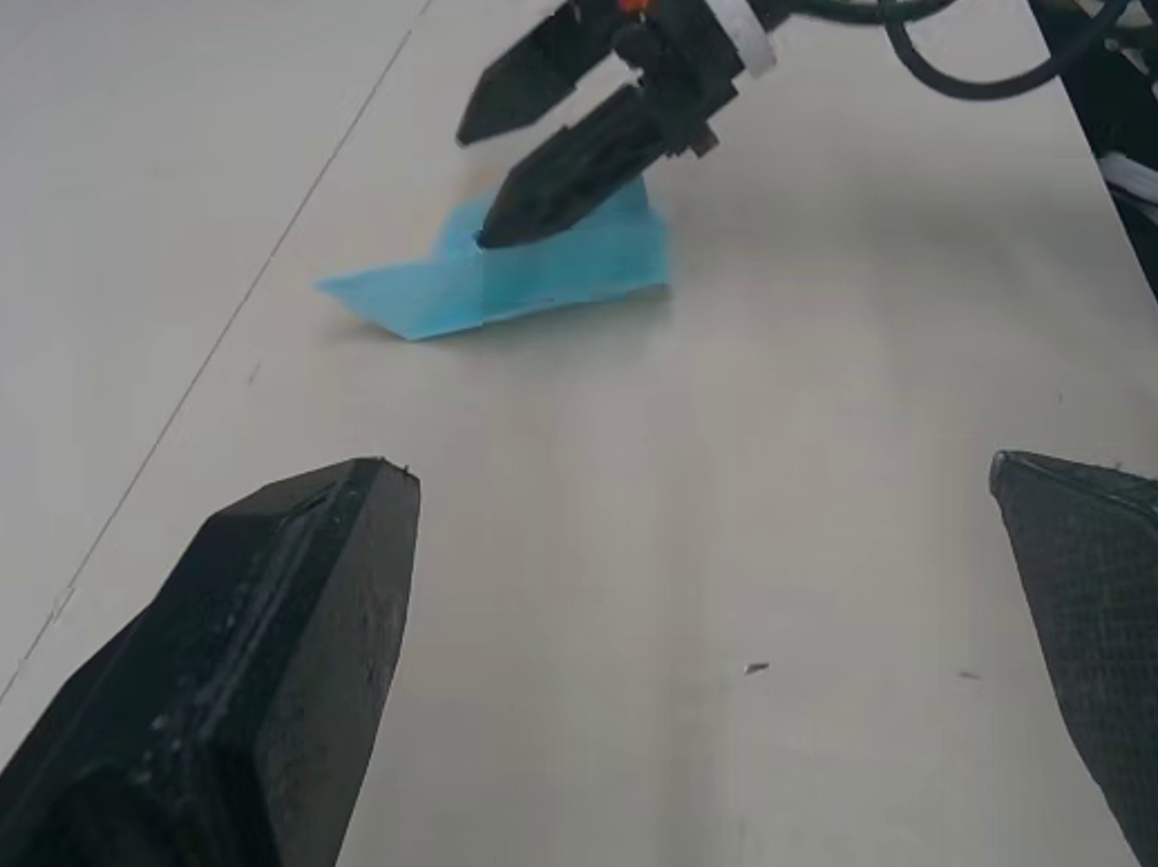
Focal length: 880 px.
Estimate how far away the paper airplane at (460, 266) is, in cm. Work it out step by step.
Real size ≈ 13.6 cm
Edge pixels: (324, 294), (661, 225)
Size in pixels = √((661 − 324)² + (294 − 225)²) = 344 px
Distance = focal length × real size / size in pixels = 880 × 13.6 / 344 = 34.8 cm
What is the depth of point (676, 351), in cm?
33.3
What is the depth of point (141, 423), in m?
0.32
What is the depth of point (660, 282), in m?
0.35
